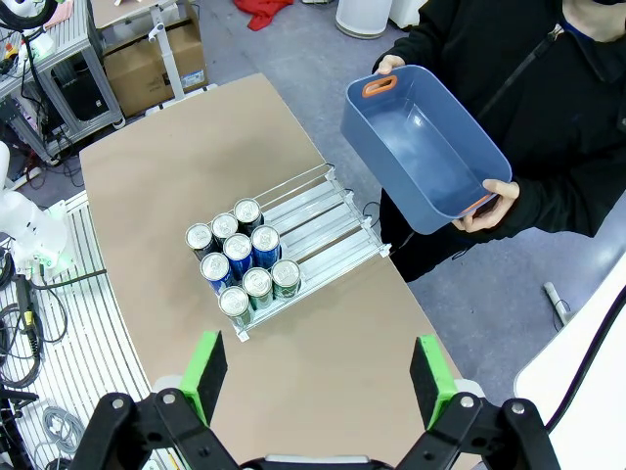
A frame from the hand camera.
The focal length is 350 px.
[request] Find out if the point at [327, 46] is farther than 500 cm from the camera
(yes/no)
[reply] no
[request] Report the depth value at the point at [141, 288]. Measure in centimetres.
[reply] Somewhere near 71.7 cm.
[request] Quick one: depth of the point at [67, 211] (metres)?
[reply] Estimated at 0.899 m.
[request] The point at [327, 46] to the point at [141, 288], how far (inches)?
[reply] roughly 87.8 in
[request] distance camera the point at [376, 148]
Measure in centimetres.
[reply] Approximately 54.6 cm.
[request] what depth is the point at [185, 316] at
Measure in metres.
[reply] Looks like 0.705 m.
